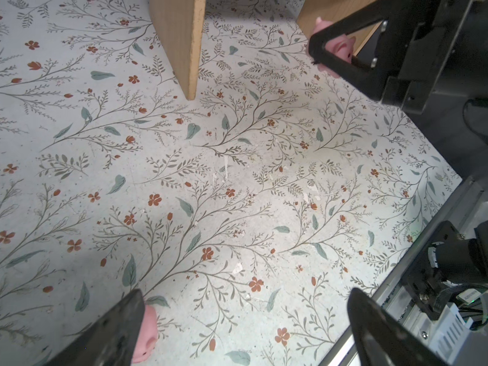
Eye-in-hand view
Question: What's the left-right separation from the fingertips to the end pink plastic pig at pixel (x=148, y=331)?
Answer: From here, 3.6 in to the left.

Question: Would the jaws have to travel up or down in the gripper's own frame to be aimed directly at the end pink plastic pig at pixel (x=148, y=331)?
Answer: Go down.

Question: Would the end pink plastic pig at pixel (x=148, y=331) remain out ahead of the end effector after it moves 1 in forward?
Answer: yes

